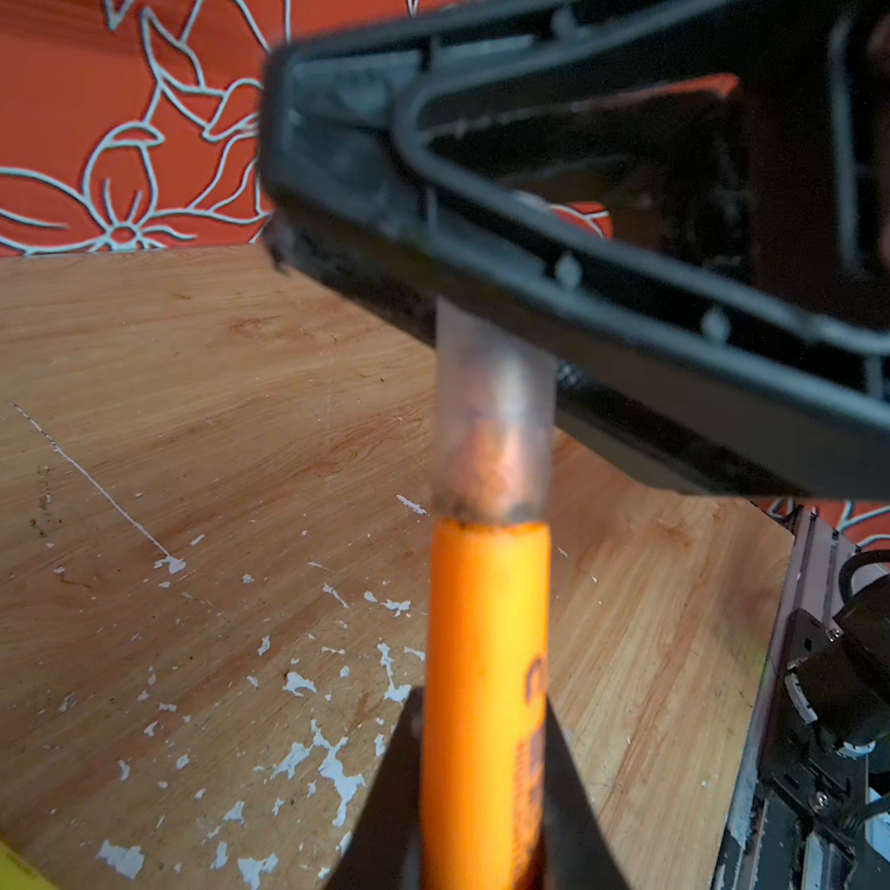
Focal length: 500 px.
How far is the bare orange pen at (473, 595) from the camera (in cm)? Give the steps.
Real span ≈ 1.4 cm
Edge pixels: (431, 594), (547, 597)
Span in pixels = √((547 - 431)² + (597 - 594)²) = 116 px
Distance = focal length × real span / span in pixels = 500 × 1.4 / 116 = 6.0 cm
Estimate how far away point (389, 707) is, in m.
0.298
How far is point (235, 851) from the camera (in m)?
0.229
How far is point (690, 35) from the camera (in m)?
0.056
